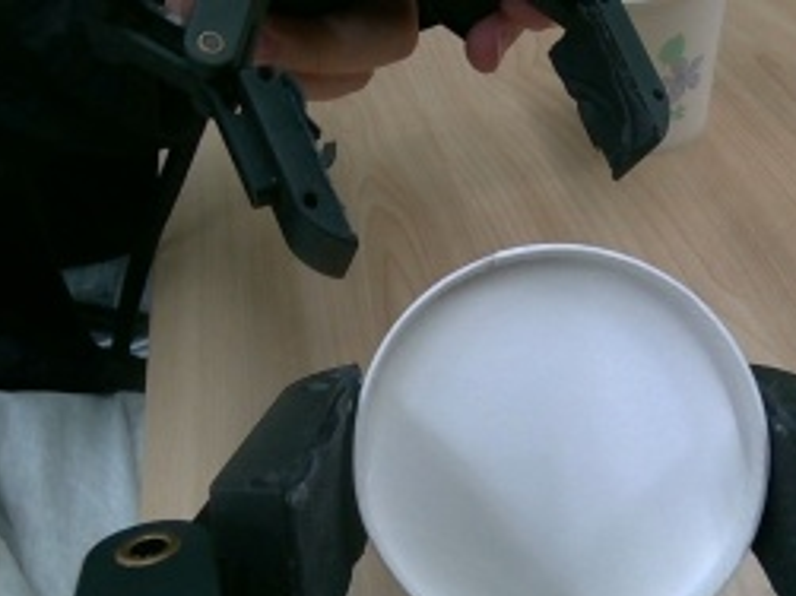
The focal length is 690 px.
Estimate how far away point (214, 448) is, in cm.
29.0
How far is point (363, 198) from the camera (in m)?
0.371
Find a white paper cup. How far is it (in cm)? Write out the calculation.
Position in the image: (562, 458)
Endpoints: (356, 453), (765, 453)
Size in pixels = 765 - 356 = 409 px
Physical size ≈ 5.1 cm
Distance = focal length * physical size / size in pixels = 690 * 5.1 / 409 = 8.6 cm
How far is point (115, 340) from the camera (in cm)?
37.6
